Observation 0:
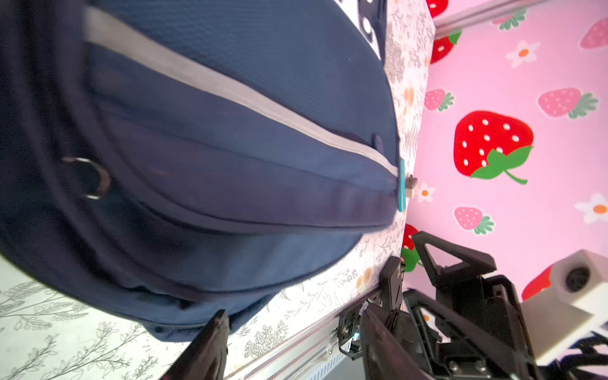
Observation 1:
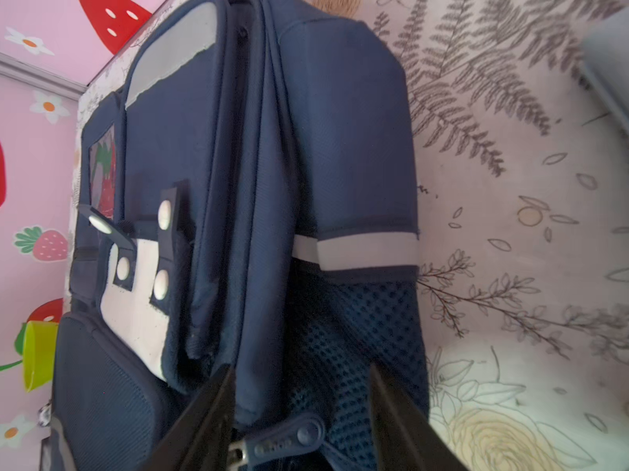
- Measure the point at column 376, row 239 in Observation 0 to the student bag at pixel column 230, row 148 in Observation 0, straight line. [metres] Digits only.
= 0.511
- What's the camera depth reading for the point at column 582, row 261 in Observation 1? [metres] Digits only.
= 0.100
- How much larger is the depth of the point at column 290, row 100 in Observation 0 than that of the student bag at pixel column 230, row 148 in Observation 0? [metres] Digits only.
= 0.029
